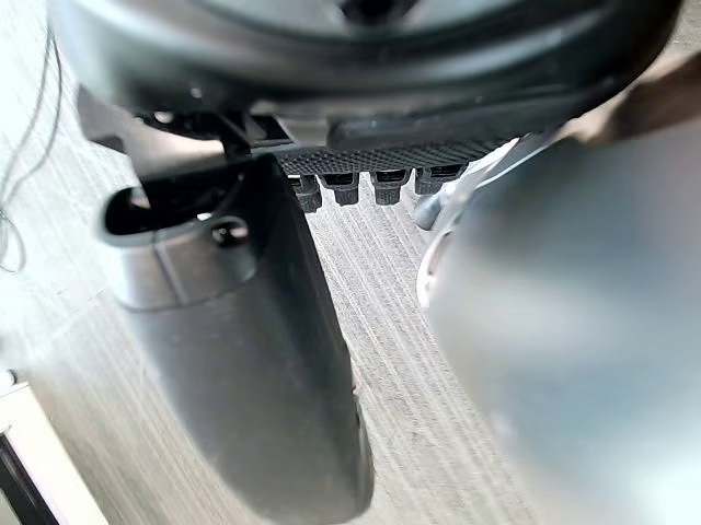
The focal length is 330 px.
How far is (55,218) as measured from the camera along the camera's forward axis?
95.4 cm

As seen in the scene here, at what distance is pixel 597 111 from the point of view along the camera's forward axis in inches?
3.15

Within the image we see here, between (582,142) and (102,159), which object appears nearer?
(582,142)

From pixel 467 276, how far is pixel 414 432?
0.742 meters

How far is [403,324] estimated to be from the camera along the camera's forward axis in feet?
2.227

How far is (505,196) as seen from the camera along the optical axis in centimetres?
8.5

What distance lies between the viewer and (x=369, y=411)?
0.745 meters

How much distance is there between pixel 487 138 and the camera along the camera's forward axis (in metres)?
0.063

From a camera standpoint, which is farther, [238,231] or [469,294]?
[469,294]

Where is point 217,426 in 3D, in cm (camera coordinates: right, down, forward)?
(-2.6, 2.9, 6.1)

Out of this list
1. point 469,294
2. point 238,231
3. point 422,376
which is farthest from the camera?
point 422,376

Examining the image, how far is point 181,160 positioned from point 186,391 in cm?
3.9

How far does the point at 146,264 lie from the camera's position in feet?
0.154

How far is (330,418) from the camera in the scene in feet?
0.239

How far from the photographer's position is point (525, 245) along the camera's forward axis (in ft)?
0.256

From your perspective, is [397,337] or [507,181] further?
[397,337]

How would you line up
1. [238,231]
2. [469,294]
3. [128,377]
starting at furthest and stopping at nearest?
[128,377]
[469,294]
[238,231]

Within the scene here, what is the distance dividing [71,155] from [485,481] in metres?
1.281

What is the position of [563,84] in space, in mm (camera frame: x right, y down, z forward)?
(30, -27, 48)

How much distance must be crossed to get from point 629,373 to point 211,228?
0.064 meters

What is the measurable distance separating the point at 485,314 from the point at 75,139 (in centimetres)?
115.8

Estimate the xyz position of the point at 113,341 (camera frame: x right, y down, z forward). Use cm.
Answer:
(-71.7, 21.5, 97.8)

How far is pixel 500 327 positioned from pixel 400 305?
2.038 feet
